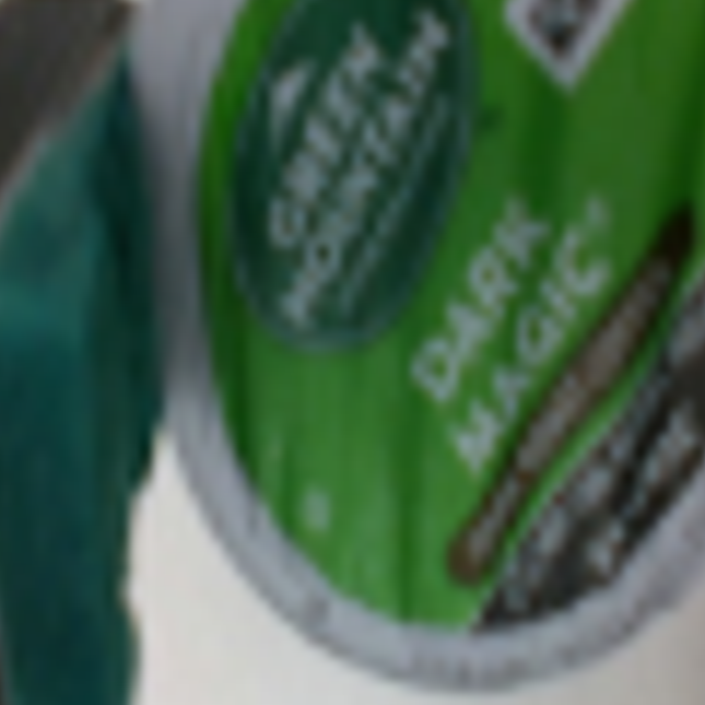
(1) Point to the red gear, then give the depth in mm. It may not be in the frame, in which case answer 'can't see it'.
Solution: can't see it
